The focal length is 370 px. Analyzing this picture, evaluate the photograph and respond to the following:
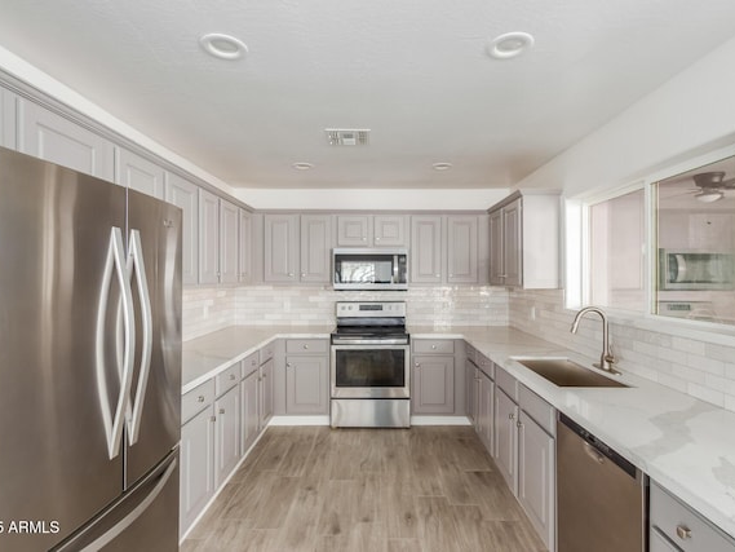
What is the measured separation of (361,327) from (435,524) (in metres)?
2.05

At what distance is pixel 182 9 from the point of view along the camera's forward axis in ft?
4.44

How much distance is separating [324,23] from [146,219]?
0.99 metres

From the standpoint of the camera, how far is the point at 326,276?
394 centimetres

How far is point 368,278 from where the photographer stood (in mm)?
3852

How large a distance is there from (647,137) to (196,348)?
3268 mm

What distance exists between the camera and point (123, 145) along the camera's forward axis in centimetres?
197

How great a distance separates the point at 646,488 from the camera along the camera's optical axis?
46.4 inches

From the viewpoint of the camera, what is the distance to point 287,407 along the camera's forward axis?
3.72 m

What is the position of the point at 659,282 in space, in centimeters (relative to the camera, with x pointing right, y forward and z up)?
(166, 206, -4)

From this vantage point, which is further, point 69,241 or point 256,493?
point 256,493

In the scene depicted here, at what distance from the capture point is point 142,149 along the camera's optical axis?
82.9 inches

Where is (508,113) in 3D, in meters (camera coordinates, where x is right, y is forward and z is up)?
(0.82, 2.15, 0.95)

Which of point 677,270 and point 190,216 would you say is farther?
point 190,216

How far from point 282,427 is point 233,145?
2.62 m

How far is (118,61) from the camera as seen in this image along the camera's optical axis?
1.69 metres

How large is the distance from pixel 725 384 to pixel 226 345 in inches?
122

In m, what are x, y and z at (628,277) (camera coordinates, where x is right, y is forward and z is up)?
(1.70, 2.37, -0.01)

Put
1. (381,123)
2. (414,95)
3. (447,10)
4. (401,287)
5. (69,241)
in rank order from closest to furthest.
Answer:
(69,241)
(447,10)
(414,95)
(381,123)
(401,287)

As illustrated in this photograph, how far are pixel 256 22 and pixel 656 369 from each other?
8.00ft

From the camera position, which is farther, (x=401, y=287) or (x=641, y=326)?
(x=401, y=287)

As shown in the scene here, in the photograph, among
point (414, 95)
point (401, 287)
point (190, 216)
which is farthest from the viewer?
point (401, 287)

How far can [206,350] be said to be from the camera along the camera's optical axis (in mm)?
2878
